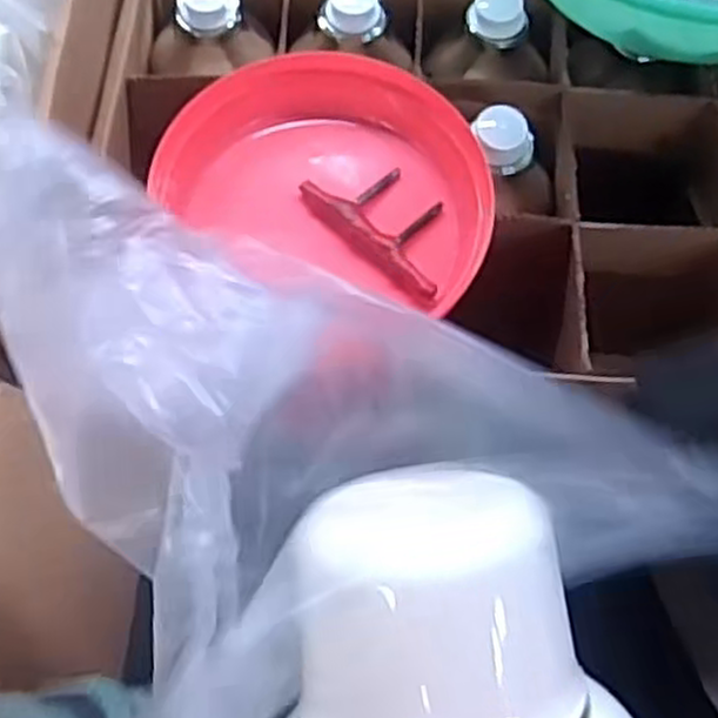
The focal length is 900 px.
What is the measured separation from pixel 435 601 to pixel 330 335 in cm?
8.6

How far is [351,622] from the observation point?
0.27m

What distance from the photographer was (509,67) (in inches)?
29.16

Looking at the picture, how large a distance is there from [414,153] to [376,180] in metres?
0.03

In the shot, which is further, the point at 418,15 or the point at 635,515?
the point at 418,15

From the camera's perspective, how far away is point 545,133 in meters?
0.72

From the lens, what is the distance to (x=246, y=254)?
10.58 inches

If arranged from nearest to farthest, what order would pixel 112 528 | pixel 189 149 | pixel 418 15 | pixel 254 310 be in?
pixel 254 310
pixel 112 528
pixel 189 149
pixel 418 15

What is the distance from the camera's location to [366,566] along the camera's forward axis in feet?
0.88

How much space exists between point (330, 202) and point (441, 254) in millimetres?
86

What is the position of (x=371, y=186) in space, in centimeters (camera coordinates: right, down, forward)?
(1.0, -12.6, 64.6)

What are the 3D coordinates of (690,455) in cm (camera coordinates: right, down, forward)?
(11.2, 3.2, 31.1)

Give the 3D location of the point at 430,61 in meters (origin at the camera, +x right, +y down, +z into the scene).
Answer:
(0.063, -0.260, 0.768)

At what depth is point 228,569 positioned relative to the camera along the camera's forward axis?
26.4cm

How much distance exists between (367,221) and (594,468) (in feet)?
1.17

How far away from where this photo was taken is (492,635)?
27.2 cm

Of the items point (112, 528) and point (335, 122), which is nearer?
point (112, 528)

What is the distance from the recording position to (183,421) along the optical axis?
0.824 feet

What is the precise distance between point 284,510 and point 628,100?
527mm

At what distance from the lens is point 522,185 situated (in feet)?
2.39

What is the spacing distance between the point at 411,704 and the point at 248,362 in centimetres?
10.9

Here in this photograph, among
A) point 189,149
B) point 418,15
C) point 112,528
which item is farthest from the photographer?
point 418,15

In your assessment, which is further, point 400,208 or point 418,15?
point 418,15
